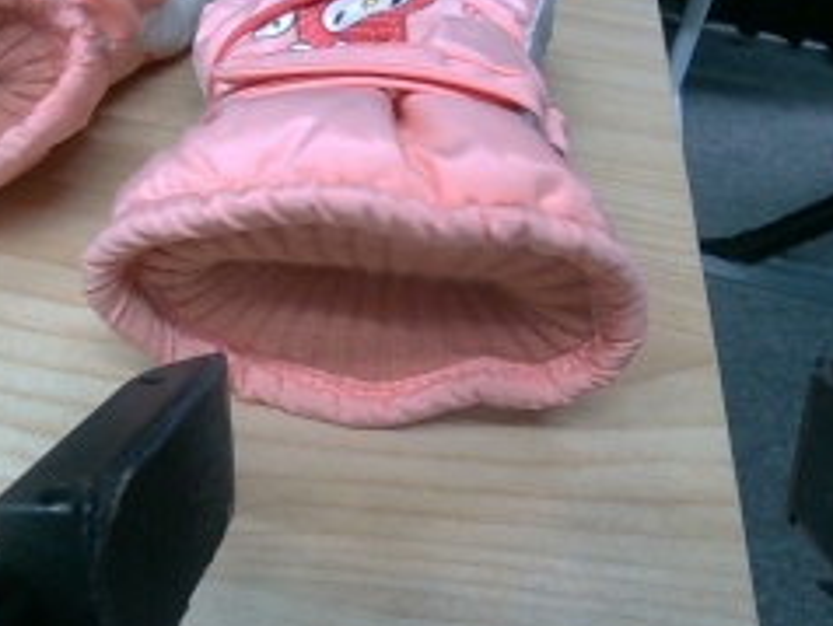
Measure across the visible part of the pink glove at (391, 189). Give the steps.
Actual span ≈ 7.5 cm
Opposite edges: (113, 222), (568, 168)
Apparent span = √((568 - 113)² + (222 - 168)²) = 458 px
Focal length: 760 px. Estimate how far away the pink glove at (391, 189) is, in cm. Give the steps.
Depth = focal length · actual span / apparent span = 760 · 7.5 / 458 = 12.4 cm
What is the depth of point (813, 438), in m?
0.09
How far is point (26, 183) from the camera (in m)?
0.20
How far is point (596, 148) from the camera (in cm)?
24.6
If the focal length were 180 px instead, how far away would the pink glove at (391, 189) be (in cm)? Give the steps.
Depth = focal length · actual span / apparent span = 180 · 7.5 / 458 = 2.9 cm
